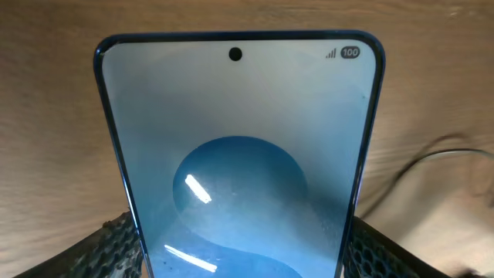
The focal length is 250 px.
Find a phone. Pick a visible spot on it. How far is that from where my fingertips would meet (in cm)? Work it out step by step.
Where the fingertips would meet: at (244, 228), depth ≈ 9.5 cm
Phone: at (241, 108), depth ≈ 6.9 cm
Forward = object depth − fingertip depth = 6.9 − 9.5 = -2.6 cm
Right of the fingertips ≈ -0.1 cm
Down from the fingertips ≈ -4.2 cm
Straight-line distance = √(forward² + right² + down²) = √((-2.6)² + (-0.1)² + (-4.2)²) = 4.9 cm
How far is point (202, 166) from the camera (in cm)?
7.7
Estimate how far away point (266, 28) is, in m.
0.17
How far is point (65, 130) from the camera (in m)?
0.15
